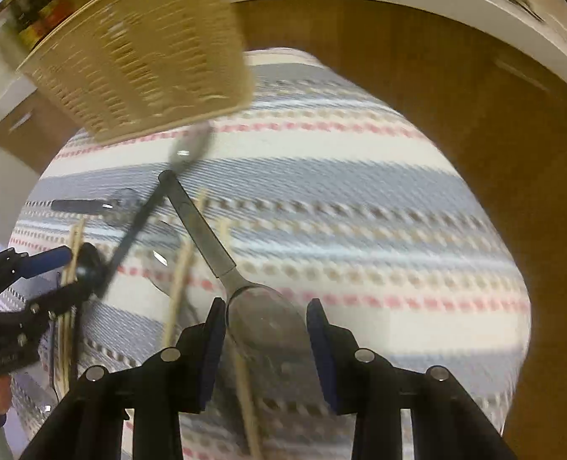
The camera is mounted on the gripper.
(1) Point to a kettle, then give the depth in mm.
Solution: I can't see the kettle here.
